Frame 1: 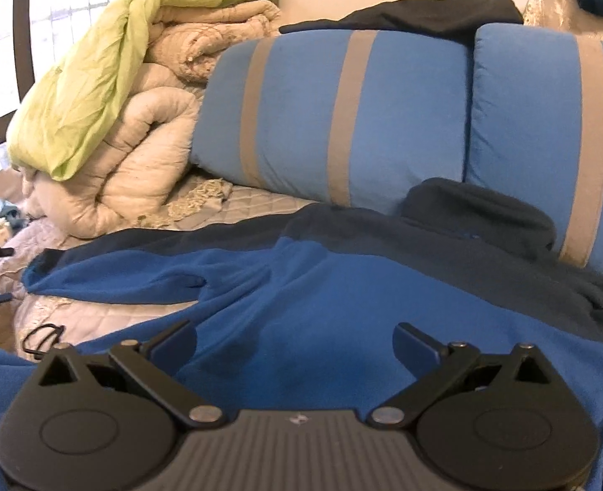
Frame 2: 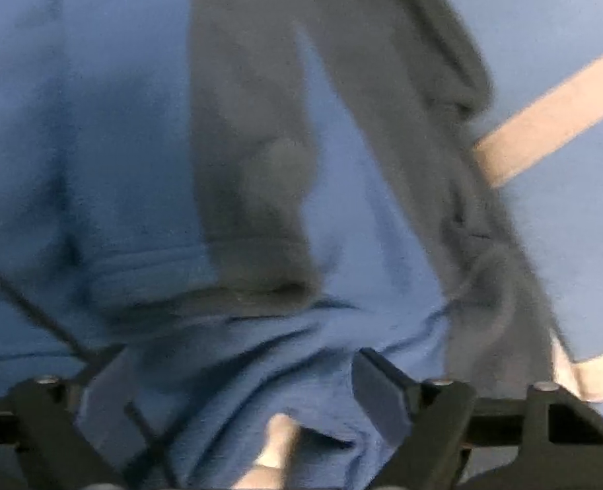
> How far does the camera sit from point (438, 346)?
0.318 m
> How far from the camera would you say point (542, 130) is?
0.392 m
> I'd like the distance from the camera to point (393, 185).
0.365 m
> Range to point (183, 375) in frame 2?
0.223 m
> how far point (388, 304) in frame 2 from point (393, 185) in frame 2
0.099 m
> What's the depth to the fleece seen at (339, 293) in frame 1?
0.323 m
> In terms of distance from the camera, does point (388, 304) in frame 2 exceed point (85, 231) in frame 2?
yes
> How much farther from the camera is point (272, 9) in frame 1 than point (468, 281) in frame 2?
0.453 m
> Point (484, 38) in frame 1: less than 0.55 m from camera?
yes
